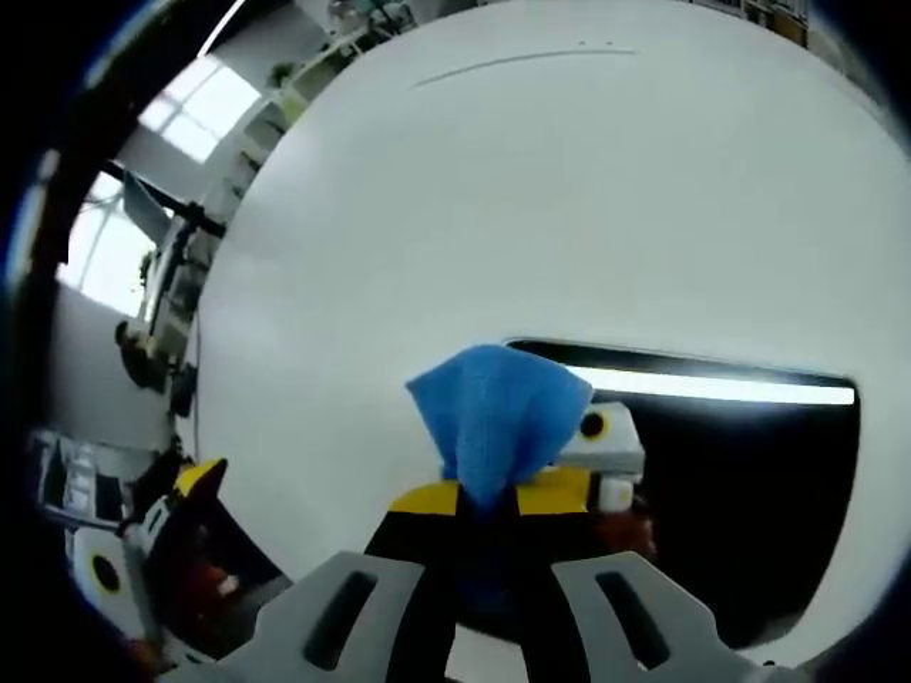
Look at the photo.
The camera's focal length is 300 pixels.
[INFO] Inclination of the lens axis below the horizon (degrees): 60
